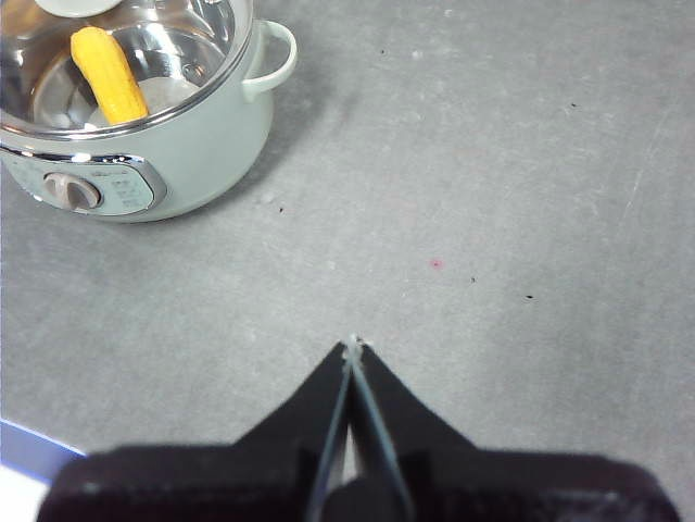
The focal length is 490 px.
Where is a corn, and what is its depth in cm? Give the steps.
Location: (98, 53)
Opposite edges: (90, 85), (128, 64)
Apparent size = √((128 − 90)² + (85 − 64)²) = 43 px
Actual size ≈ 3.8 cm
Distance = focal length × actual size ÷ apparent size = 490 × 3.8 ÷ 43 = 43.3 cm
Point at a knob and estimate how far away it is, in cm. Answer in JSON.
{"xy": [76, 195], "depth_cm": 37.5}
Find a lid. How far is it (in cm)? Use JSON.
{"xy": [181, 46], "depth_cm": 49.7}
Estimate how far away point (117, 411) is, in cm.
39.5
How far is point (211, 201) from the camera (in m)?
0.478
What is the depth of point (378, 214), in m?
0.481
